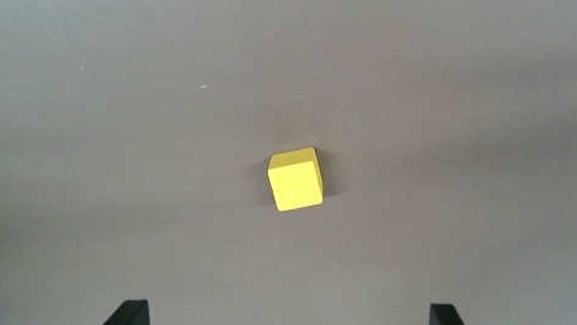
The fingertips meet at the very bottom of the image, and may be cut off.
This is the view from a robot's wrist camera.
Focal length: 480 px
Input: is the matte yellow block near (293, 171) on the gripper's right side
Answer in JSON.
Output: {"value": false}
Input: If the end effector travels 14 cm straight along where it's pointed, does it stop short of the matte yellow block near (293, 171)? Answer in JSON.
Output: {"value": true}
